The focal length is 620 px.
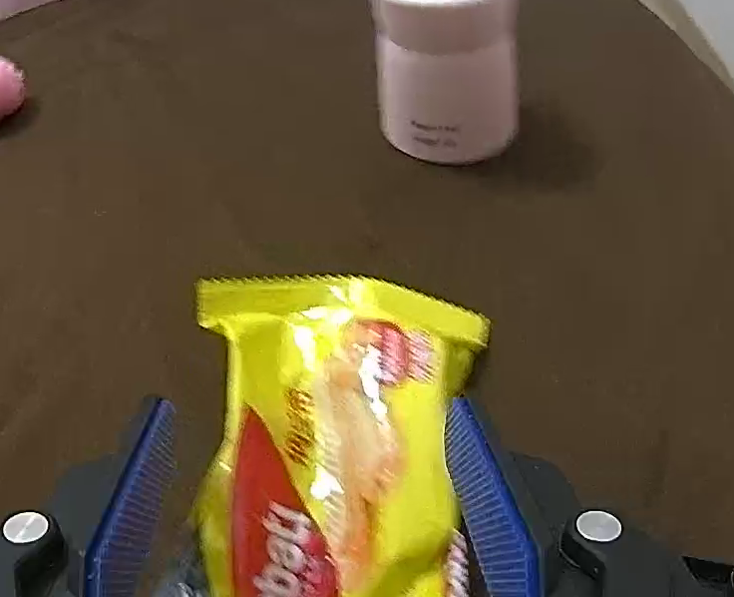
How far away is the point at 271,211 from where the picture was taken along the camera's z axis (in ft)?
0.711

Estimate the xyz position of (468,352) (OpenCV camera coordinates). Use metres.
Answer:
(0.028, 0.015, 0.166)

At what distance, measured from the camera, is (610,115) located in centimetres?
23.1

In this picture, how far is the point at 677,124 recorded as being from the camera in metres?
0.224

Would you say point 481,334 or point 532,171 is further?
point 532,171

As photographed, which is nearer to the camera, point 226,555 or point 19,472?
point 226,555

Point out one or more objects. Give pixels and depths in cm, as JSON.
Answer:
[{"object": "yellow wafer wrapper", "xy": [345, 522], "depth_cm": 13.6}, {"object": "pink lidded cylinder", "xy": [445, 63], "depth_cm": 19.5}]

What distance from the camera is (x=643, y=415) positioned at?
15.2 cm

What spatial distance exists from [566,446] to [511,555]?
76mm

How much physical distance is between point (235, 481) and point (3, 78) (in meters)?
0.261

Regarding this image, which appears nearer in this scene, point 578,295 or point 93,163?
point 578,295

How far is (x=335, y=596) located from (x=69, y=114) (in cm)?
26.4

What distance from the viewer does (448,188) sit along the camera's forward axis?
214mm

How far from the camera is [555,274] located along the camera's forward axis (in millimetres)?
185

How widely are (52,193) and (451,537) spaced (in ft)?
0.696

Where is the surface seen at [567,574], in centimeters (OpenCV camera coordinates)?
(2.7, 3.7, 7.3)

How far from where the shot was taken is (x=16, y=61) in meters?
0.334

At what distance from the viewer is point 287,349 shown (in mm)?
158
